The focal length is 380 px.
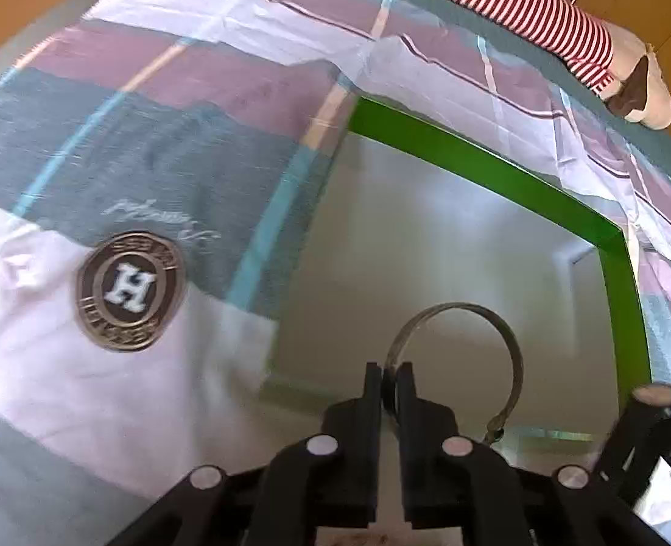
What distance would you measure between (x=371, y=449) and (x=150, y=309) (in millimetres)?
177

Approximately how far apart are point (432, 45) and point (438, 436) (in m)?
0.561

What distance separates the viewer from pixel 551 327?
286mm

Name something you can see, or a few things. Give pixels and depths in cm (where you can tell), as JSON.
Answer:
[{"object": "green box", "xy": [628, 312], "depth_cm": 24.3}, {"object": "bedspread", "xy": [52, 379]}, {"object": "thin metal bangle", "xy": [515, 352]}]

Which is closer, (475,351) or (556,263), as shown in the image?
(475,351)

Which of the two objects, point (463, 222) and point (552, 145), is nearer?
point (463, 222)

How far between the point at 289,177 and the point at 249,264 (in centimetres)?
8.2

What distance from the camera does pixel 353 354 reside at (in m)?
0.229

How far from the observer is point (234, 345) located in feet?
0.700

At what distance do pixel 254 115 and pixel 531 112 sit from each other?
41.0 cm

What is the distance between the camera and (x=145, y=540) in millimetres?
51

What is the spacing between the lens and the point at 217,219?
248mm

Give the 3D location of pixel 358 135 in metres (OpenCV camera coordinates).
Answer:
(0.016, -0.103, 0.270)

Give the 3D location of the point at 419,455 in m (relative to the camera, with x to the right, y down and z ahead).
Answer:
(0.018, 0.041, 0.076)

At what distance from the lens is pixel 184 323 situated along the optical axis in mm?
210

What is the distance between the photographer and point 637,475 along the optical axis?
4.88 inches

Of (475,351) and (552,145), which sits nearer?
(475,351)

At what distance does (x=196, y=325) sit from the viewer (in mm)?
212
